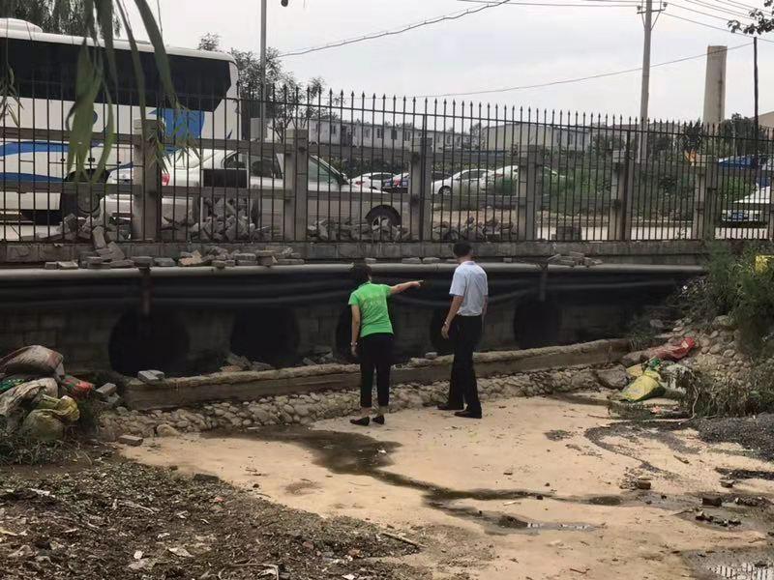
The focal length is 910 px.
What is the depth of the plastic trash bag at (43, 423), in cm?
743.0
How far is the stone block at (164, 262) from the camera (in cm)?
958.6
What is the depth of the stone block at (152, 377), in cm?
899.2
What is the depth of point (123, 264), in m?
9.22
